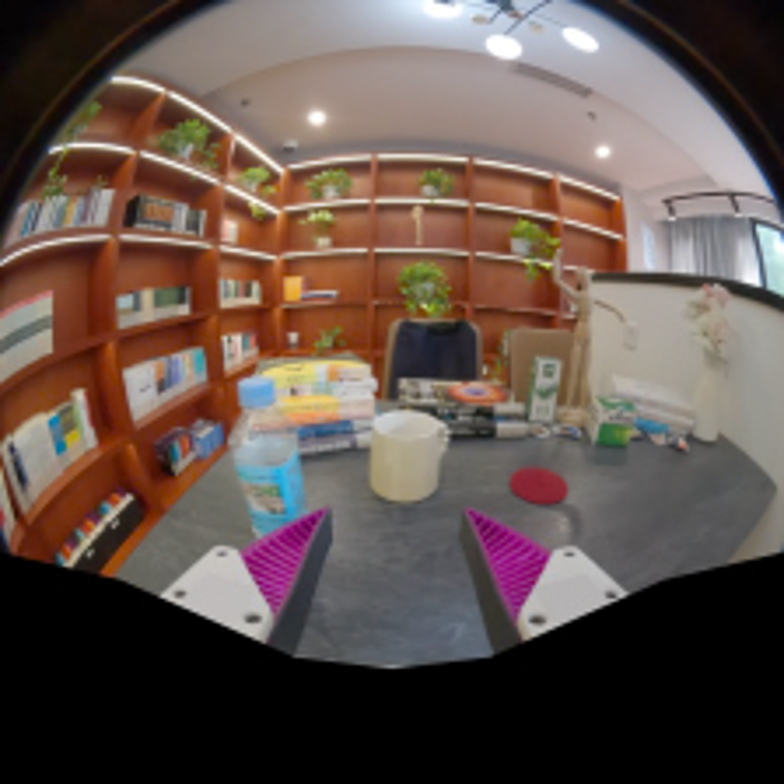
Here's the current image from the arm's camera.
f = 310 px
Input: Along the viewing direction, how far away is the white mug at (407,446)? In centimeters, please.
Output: 32.9 cm.
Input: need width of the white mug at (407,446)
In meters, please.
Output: 0.077 m.
